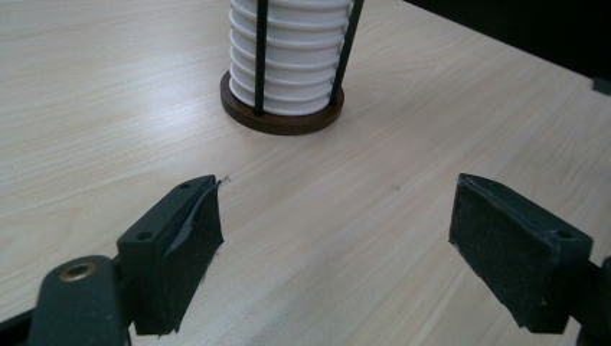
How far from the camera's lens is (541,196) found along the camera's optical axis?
23.7 cm

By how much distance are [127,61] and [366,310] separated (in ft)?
0.968

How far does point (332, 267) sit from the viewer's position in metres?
0.173

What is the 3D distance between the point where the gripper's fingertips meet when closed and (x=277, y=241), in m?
0.077

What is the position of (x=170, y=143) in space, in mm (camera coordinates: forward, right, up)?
(223, -97, 21)

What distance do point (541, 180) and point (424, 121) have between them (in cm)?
10.4

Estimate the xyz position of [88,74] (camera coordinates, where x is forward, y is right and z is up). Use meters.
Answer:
(0.269, -0.188, 0.086)

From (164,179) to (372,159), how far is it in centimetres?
14.8

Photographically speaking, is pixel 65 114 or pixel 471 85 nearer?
pixel 65 114

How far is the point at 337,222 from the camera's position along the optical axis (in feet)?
0.637

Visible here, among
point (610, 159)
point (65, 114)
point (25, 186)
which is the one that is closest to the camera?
point (25, 186)

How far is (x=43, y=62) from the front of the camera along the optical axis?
271 mm

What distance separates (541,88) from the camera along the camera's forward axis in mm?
373

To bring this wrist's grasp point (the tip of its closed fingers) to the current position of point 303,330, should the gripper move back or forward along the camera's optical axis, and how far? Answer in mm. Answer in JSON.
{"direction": "forward", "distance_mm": 34}

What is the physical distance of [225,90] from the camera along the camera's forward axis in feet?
0.845

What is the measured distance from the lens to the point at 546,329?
0.068 m

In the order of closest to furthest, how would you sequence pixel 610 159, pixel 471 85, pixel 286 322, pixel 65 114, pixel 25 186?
1. pixel 286 322
2. pixel 25 186
3. pixel 65 114
4. pixel 610 159
5. pixel 471 85

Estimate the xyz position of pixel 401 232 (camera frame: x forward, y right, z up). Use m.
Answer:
(0.195, 0.060, -0.037)

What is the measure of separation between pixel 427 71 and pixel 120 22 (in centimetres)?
35.1

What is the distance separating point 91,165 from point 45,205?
0.115 ft

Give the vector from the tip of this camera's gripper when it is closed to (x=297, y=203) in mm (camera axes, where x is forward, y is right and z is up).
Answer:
(87, -15, -12)

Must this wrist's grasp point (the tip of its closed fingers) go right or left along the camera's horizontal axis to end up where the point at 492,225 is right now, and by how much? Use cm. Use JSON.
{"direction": "right", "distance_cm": 3.8}

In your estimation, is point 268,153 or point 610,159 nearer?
point 268,153

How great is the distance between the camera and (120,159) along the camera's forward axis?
0.677 ft

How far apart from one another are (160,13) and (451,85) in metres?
0.352

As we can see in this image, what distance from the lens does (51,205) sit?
176mm
